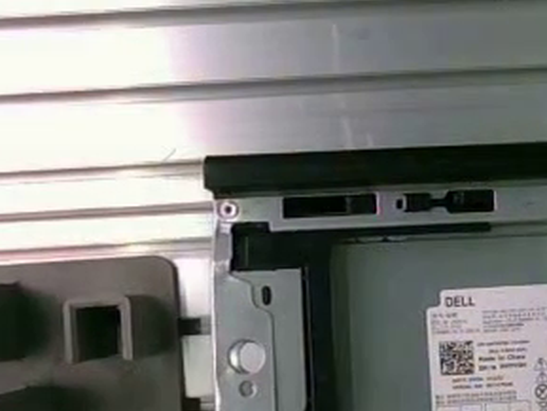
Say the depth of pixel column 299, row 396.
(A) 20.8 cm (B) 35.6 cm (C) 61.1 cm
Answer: A
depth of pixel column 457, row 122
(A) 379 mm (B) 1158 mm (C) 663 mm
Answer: A
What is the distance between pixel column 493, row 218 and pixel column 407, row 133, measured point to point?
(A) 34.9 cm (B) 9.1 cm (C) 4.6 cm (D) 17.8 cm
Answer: D
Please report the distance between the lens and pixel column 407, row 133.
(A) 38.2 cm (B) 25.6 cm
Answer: A
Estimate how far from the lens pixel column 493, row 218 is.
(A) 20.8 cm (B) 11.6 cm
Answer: A
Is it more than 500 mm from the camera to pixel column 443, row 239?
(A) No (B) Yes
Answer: A
